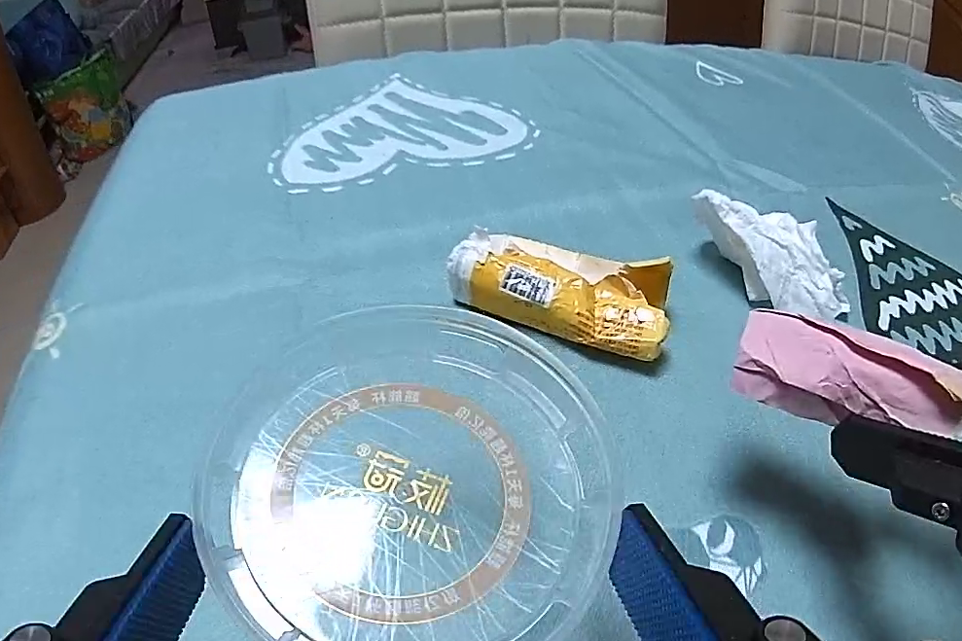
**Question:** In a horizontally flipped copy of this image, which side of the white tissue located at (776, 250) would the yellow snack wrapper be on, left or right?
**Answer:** Right

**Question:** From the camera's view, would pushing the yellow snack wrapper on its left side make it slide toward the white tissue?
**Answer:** Yes

